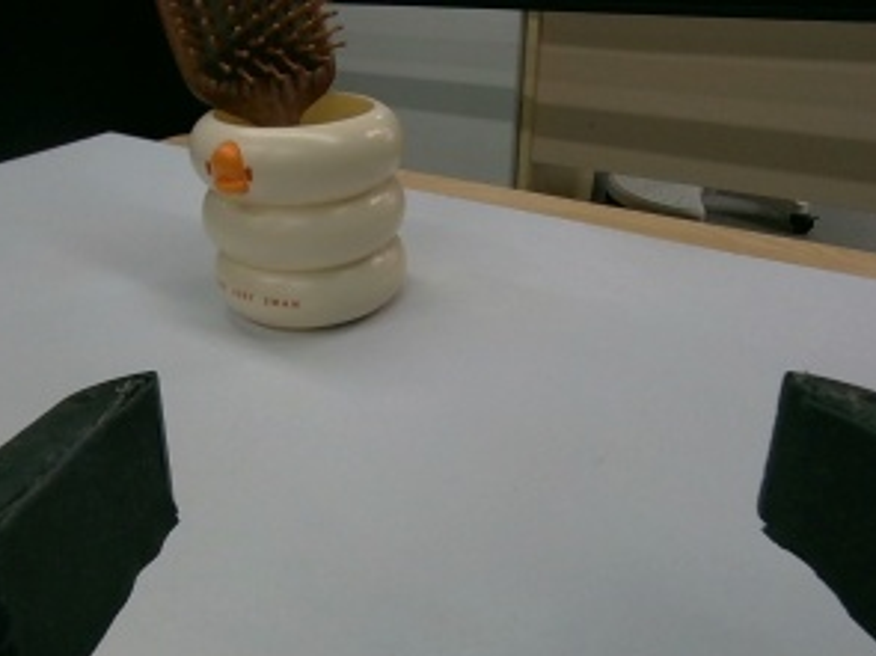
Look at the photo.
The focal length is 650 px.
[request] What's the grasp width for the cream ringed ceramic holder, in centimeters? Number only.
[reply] 9.7
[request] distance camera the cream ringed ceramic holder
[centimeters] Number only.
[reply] 28.8
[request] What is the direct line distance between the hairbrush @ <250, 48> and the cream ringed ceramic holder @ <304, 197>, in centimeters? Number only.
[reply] 7.7
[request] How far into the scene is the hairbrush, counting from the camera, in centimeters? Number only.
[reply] 29.8
